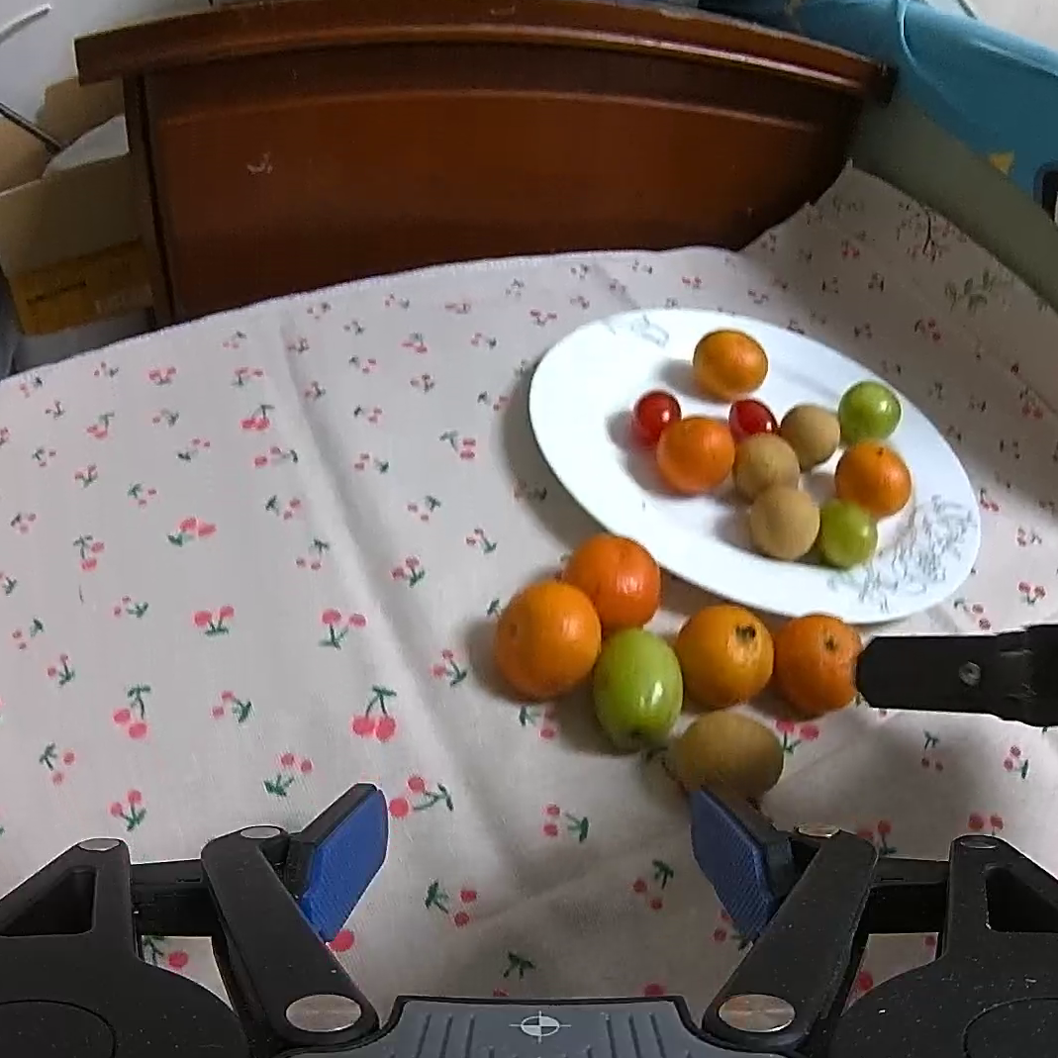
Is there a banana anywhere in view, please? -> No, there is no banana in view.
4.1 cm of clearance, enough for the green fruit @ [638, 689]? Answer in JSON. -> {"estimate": true}
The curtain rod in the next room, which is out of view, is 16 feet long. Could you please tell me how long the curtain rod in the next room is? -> 16 feet
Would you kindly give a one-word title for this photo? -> Fruit
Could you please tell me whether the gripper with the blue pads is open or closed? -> It is open.
